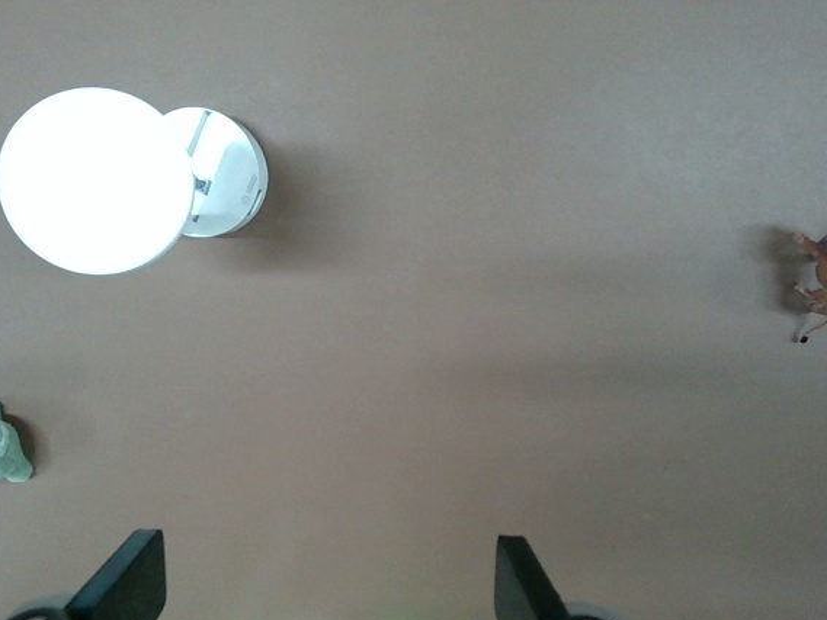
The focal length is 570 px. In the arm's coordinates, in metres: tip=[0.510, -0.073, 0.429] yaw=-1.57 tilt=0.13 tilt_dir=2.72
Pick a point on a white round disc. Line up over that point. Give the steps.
White round disc: pixel (95, 180)
Where the gripper would land: (378, 329)
Offset right in the picture ≈ -0.168 m
Offset up in the picture ≈ 0.132 m
Picture right, in the arm's axes = (cos(yaw), sin(yaw)) = (cos(-1.57), sin(-1.57)) = (0.001, -1.000)
Picture up, in the arm's axes = (-sin(yaw), cos(yaw)) = (1.000, 0.001)
Move = offset right × picture right + offset up × picture up = -0.168 × (0.001, -1.000) + 0.132 × (1.000, 0.001) = (0.132, 0.168) m
New position = tip + move = (0.510, -0.073) + (0.132, 0.168) = (0.642, 0.095) m
Distance to move = √(0.132² + 0.168²) = 0.214 m
Already lined up (within 0.02 m)? 0.214 ≥ 0.02, so no
